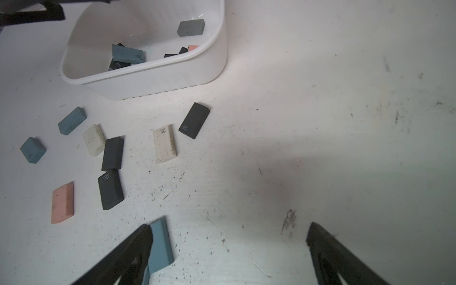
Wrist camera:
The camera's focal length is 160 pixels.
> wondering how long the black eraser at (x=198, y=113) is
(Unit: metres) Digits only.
0.045
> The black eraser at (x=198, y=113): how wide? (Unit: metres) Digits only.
0.025
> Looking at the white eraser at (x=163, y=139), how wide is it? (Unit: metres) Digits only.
0.028
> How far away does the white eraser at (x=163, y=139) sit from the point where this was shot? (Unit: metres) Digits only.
0.220
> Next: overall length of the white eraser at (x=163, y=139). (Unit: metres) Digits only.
0.046
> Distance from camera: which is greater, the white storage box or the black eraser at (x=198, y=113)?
white storage box
